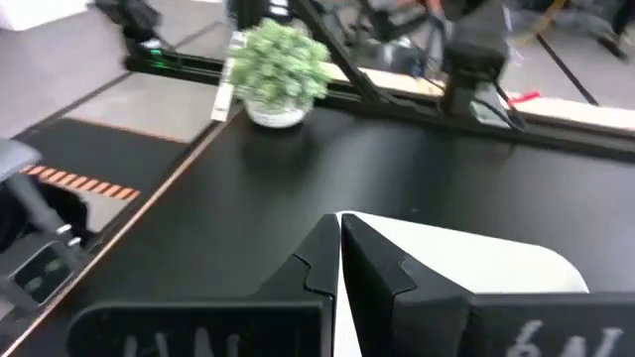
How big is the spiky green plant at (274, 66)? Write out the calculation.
True span ≈ 16.2 cm
Edges: (230, 51), (327, 85)
Span in pixels = √((327 − 230)² + (85 − 51)²) = 103 px
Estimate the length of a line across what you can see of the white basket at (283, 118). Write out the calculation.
True span ≈ 9.1 cm
Edges: (248, 113), (302, 119)
Span in pixels = √((302 − 248)² + (119 − 113)²) = 54 px
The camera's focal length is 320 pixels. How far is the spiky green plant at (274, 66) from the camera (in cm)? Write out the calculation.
Depth = focal length × true span ÷ span in pixels = 320 × 16.2 ÷ 103 = 50.3 cm
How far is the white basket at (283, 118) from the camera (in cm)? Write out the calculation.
Depth = focal length × true span ÷ span in pixels = 320 × 9.1 ÷ 54 = 53.9 cm
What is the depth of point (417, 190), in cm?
44.1
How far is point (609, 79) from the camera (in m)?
2.702
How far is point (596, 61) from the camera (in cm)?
302.5
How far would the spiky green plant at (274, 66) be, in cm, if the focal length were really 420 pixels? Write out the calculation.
Depth = focal length × true span ÷ span in pixels = 420 × 16.2 ÷ 103 = 66.1 cm
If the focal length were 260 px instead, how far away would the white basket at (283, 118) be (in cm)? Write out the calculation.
Depth = focal length × true span ÷ span in pixels = 260 × 9.1 ÷ 54 = 43.8 cm
